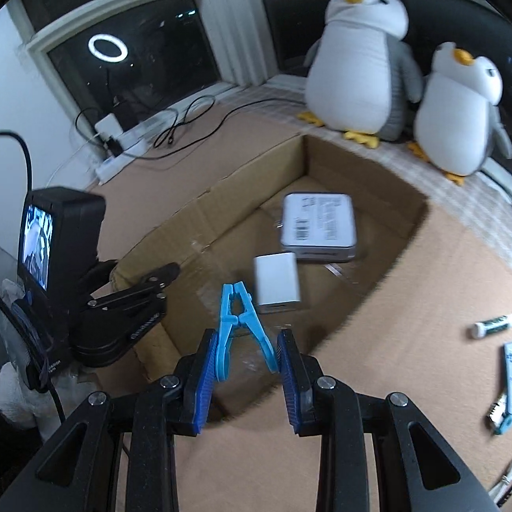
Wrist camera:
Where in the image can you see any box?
[206, 220]

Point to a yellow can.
Not in the image.

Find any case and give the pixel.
[318, 227]

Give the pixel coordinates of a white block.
[277, 281]

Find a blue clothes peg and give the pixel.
[236, 319]

